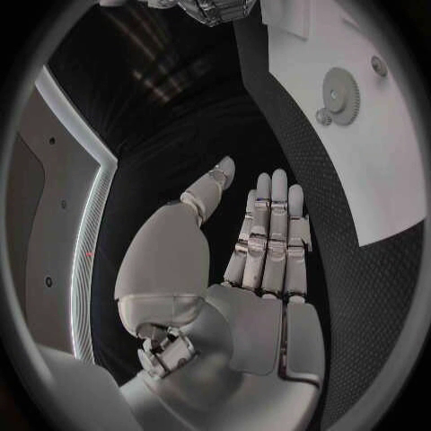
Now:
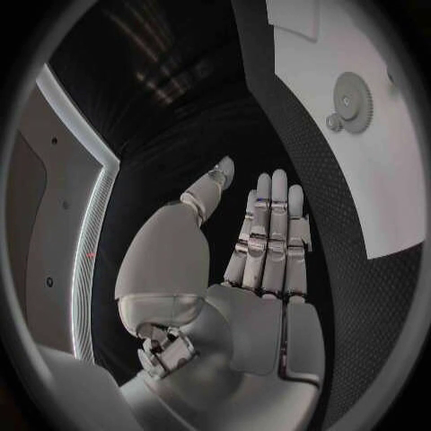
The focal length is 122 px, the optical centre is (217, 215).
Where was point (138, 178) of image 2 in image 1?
[136, 176]
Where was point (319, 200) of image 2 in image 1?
[312, 193]
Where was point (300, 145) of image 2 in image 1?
[293, 141]
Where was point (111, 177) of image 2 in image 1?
[109, 175]
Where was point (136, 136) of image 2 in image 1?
[134, 135]
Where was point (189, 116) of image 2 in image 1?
[186, 114]
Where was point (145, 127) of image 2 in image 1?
[143, 125]
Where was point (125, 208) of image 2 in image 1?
[123, 207]
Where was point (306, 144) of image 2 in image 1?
[299, 139]
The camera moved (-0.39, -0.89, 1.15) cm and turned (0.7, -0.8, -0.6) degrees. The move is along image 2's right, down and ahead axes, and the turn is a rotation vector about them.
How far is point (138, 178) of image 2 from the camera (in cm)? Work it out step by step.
Same point in image 1: (136, 176)
Lens distortion: too large to triangulate
Depth ≈ 115.5 cm
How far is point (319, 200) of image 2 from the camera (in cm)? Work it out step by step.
Same point in image 1: (312, 193)
Lens distortion: too large to triangulate
Depth ≈ 20.6 cm
